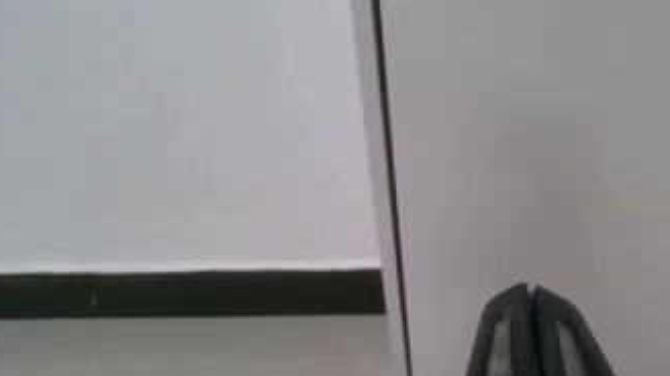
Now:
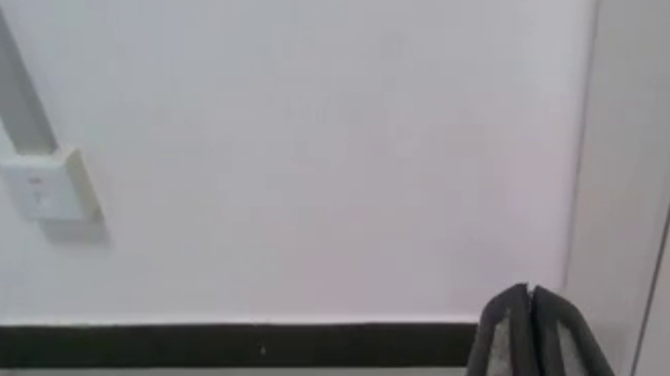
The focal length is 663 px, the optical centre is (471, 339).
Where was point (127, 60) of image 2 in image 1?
out of view
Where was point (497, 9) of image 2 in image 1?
out of view
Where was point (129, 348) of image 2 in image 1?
out of view
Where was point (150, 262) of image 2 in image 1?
out of view
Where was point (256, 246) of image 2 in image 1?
[48, 187]
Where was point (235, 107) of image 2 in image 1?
out of view
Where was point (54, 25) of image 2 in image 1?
out of view
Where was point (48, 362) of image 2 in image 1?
out of view
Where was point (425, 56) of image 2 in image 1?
out of view
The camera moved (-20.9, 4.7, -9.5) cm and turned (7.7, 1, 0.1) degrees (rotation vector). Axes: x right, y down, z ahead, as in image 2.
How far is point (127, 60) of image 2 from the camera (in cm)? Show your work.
In image 1: out of view, so can't triangulate
Estimated depth ≈ 68.3 cm
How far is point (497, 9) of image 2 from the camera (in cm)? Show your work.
In image 1: out of view, so can't triangulate
Estimated depth ≈ 66.4 cm
